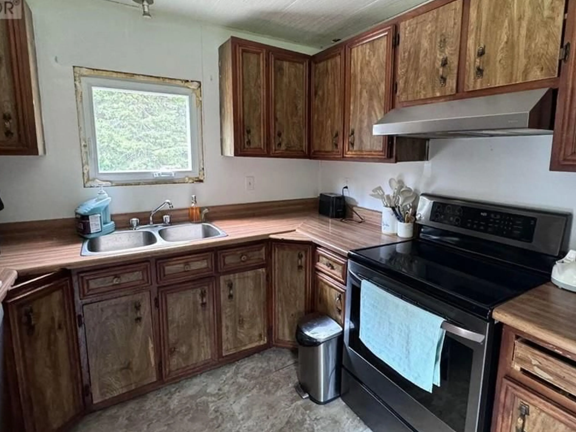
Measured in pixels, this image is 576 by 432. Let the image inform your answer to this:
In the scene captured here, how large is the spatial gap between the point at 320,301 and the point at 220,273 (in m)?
0.67

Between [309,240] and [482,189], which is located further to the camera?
[309,240]

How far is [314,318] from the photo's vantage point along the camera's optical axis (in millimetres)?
2028

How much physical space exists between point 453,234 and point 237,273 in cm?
135

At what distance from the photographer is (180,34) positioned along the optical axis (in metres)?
2.29

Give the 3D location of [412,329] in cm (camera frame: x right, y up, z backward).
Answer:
(54, -48, -138)

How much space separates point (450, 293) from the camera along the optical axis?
1253mm

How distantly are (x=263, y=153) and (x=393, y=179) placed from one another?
0.98 m

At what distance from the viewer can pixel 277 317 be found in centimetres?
232

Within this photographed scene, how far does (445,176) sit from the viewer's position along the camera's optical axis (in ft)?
6.36

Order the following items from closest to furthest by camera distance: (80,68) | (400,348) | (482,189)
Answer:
(400,348), (482,189), (80,68)

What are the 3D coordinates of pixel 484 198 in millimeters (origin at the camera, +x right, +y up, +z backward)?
(1112, 99, -1744)

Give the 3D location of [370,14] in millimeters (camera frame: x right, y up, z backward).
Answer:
(578, 1402, -2113)

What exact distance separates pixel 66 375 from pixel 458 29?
2.56 meters

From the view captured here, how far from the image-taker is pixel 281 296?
2.28 m

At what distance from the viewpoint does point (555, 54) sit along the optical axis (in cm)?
112

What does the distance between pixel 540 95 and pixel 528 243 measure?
2.34 ft

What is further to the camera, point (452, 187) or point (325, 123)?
point (325, 123)

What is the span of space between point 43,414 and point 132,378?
0.40 meters

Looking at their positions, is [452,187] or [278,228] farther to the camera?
[278,228]

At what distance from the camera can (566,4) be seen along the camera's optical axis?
1.08 metres

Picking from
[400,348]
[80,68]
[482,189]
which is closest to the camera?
[400,348]

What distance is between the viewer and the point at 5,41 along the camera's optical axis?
1.67 m
